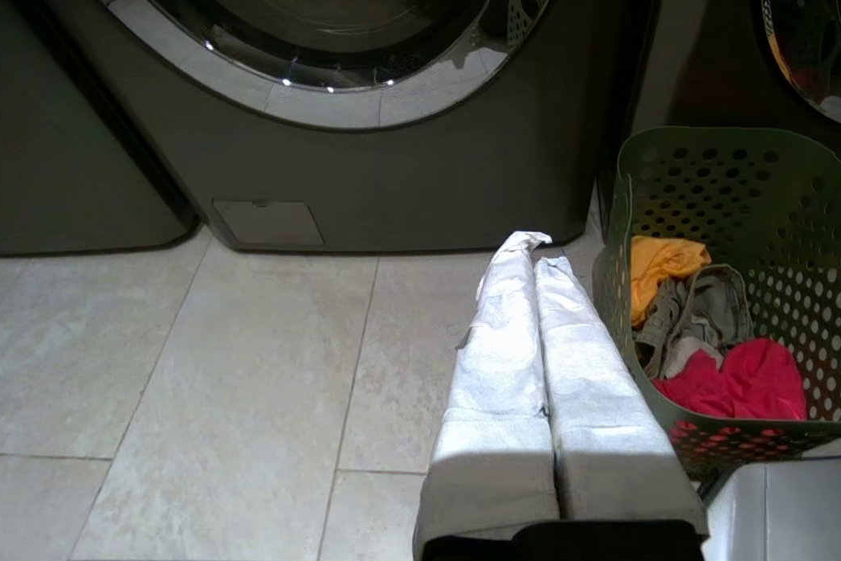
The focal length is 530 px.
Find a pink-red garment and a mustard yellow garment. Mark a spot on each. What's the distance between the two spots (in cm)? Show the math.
Pink-red garment: at (753, 388), depth ≈ 66.4 cm
Mustard yellow garment: at (663, 258), depth ≈ 77.9 cm
Gap across the image ≈ 18.9 cm
Depth gap = 77.9 - 66.4 = 11.5 cm
Total distance = sqrt(gap across the image^2 + depth gap^2) = sqrt(18.9^2 + 11.5^2) = 22.1 cm
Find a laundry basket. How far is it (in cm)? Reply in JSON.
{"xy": [749, 191], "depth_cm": 73.7}
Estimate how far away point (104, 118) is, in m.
0.768
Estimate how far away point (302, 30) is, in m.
0.612
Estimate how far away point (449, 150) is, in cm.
75.8
